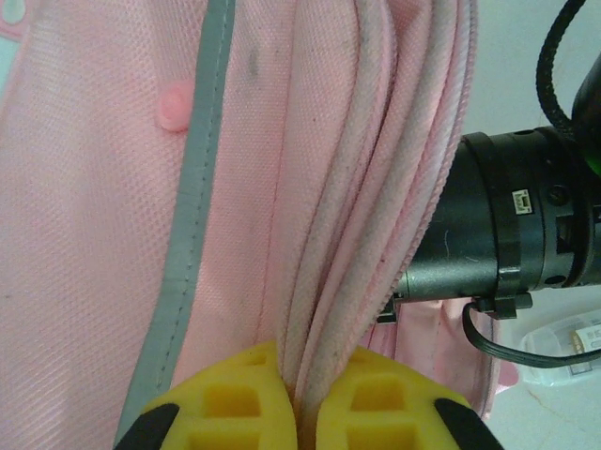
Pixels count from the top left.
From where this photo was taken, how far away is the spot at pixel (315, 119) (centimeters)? 7.7 centimeters.
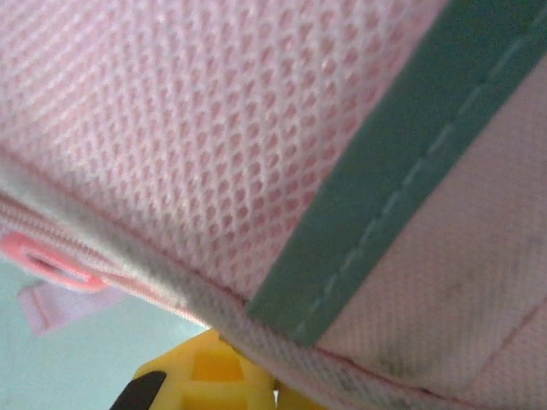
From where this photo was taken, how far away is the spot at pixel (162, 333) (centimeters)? 17.4 centimeters.
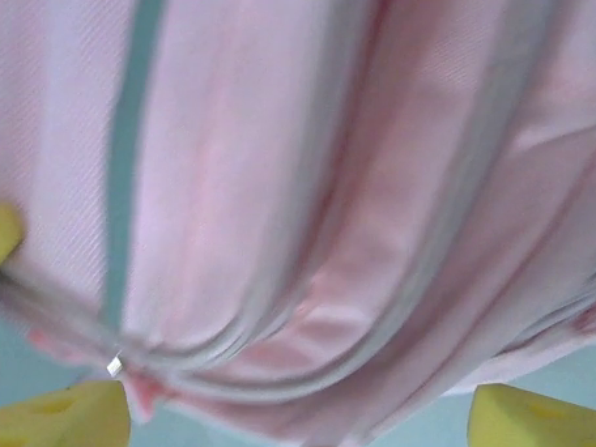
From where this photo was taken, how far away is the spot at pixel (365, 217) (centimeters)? 14.5 centimeters.
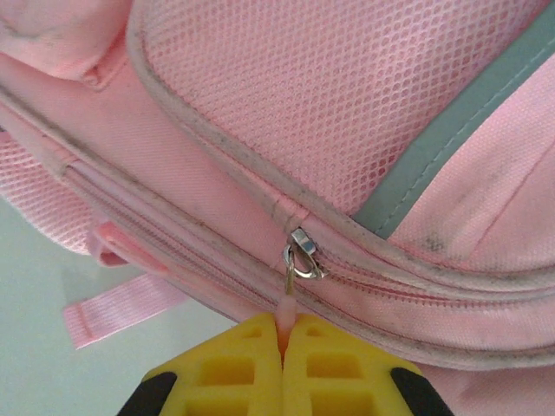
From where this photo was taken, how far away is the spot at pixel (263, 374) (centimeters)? 6.3 centimeters.
